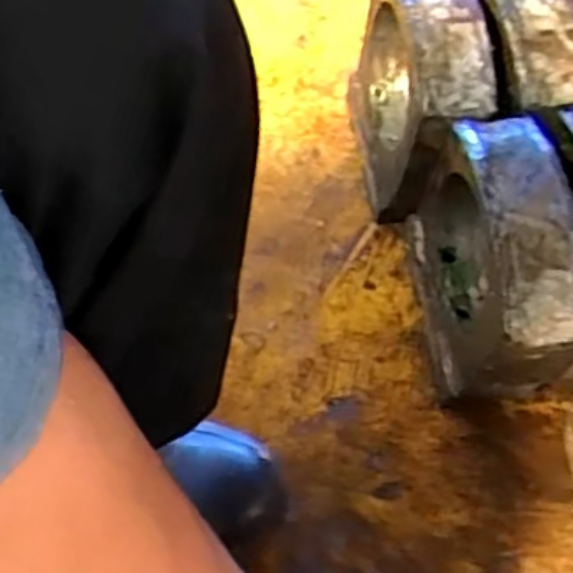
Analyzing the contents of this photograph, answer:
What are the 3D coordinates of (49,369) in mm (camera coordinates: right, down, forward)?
(-69, 24, 250)

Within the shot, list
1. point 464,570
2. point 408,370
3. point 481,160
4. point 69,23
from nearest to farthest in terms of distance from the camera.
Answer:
1. point 69,23
2. point 481,160
3. point 464,570
4. point 408,370

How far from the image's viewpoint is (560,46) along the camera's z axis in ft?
2.06

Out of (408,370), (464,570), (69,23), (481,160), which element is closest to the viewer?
(69,23)

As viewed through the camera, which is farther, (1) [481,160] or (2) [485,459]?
(2) [485,459]

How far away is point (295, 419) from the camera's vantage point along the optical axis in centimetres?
70.7

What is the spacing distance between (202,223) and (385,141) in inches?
16.84

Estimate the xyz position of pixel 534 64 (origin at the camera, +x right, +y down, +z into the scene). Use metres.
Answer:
(0.179, -0.161, 0.630)

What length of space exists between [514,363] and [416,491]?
5.72 inches

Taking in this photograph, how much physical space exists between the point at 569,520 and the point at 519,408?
0.303 feet

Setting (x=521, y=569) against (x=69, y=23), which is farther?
(x=521, y=569)

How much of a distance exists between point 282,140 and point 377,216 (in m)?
0.12

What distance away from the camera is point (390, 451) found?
2.300 ft

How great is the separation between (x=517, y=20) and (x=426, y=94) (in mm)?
89

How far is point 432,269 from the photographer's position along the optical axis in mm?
718

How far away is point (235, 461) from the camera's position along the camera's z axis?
64.1 cm

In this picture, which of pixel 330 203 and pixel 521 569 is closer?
pixel 521 569

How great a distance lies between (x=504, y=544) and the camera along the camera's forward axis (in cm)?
67.2

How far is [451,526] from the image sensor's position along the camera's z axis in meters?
0.68

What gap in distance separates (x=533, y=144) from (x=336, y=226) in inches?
8.59

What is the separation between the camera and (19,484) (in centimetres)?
27.6

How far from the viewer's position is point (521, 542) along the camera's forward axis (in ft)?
2.21

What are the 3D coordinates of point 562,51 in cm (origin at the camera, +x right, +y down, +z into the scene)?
(19.8, -17.0, 62.9)
